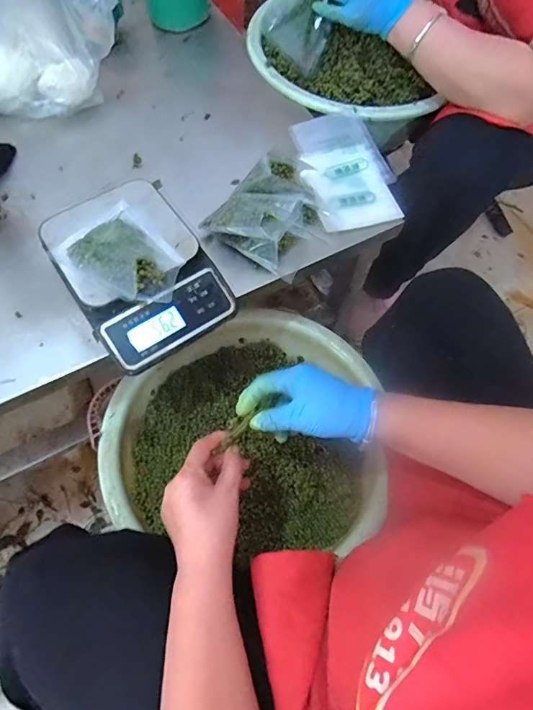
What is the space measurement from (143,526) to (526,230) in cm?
119.0

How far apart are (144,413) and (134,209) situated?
0.948ft

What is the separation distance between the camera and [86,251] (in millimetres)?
441

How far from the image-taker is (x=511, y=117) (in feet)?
1.990

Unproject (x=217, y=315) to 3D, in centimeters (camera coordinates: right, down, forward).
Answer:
(-5.7, -4.5, 48.6)

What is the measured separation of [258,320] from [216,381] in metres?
0.115

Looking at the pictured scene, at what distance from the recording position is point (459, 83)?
1.921 feet

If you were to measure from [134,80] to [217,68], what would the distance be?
13.8 centimetres

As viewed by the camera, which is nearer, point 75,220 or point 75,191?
point 75,220

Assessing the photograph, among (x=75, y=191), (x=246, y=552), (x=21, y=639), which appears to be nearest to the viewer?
(x=21, y=639)

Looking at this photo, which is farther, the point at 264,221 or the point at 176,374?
the point at 176,374

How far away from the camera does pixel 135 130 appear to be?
634 millimetres

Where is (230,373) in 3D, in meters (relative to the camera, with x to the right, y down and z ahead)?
(-0.056, 0.029, 0.663)

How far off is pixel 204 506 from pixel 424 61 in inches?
25.71

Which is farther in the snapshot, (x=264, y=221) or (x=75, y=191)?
(x=75, y=191)

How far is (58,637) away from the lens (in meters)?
0.346

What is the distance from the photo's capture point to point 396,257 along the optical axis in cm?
80.9

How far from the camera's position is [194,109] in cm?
65.8

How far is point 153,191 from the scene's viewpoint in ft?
1.674

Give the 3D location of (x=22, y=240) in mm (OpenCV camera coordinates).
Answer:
(-312, -146, 541)

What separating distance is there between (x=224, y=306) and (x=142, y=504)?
280 millimetres

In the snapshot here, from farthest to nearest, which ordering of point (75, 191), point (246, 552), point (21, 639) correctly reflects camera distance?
point (75, 191) → point (246, 552) → point (21, 639)

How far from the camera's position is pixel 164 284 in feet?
1.497
